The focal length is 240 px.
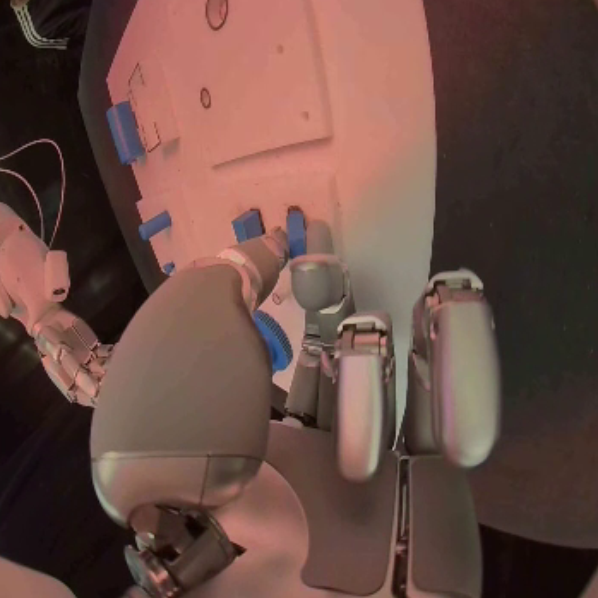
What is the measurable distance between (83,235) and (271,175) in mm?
1036

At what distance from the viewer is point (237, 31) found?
96mm

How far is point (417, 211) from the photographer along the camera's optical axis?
0.343ft

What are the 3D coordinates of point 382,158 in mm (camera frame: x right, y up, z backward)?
(41, 54, -101)

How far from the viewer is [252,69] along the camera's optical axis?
0.104 meters

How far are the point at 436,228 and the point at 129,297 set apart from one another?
3.735ft

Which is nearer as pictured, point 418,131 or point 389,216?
point 418,131

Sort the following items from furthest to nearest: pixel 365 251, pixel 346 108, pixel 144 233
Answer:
pixel 144 233
pixel 365 251
pixel 346 108

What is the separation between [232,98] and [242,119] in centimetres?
1.4

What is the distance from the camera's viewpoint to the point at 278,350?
0.222 metres

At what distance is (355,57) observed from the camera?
0.270 feet

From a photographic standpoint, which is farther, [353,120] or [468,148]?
[353,120]

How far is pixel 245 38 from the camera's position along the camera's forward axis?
96 mm

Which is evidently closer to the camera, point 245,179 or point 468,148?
point 468,148

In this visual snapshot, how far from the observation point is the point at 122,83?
0.612ft

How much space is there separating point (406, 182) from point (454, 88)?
0.042 meters

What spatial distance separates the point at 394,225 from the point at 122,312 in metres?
1.144

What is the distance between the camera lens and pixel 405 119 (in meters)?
0.086

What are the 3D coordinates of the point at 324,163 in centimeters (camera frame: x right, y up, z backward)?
(1.5, 6.0, -12.0)

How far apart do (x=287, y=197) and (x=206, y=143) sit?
0.260 ft

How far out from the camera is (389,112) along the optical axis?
88 millimetres

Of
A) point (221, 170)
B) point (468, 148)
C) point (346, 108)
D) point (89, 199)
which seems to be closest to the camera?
point (468, 148)

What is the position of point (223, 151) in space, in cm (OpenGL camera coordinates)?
(-5.3, 8.5, -14.8)
